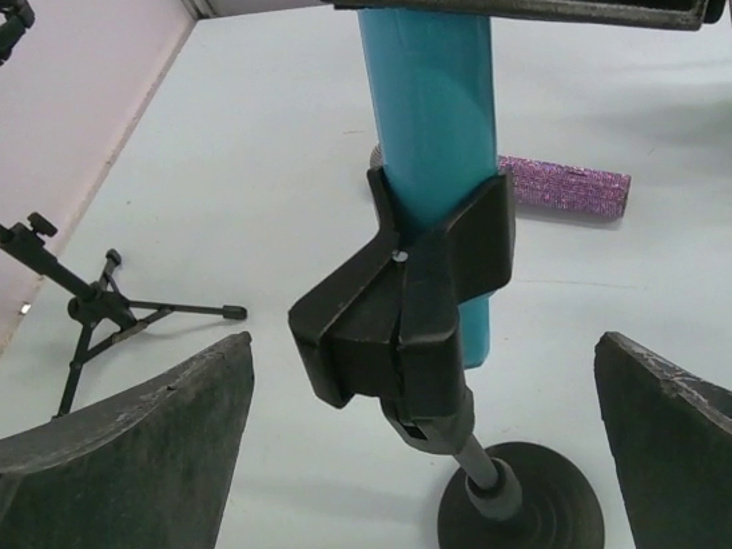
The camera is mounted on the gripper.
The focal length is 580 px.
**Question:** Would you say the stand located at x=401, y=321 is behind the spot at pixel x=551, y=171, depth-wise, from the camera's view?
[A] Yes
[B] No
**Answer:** B

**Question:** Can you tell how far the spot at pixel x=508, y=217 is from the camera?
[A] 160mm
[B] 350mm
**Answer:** A

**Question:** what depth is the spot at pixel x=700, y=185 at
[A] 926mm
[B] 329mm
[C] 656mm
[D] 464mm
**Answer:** D

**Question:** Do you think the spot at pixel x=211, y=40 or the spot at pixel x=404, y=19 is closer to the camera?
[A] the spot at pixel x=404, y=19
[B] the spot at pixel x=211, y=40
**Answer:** A

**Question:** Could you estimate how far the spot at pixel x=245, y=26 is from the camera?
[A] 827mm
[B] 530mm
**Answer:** A

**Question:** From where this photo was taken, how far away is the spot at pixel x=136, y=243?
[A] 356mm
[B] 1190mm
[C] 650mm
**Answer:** C

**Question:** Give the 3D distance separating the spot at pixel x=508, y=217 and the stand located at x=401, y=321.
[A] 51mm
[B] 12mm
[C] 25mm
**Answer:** A

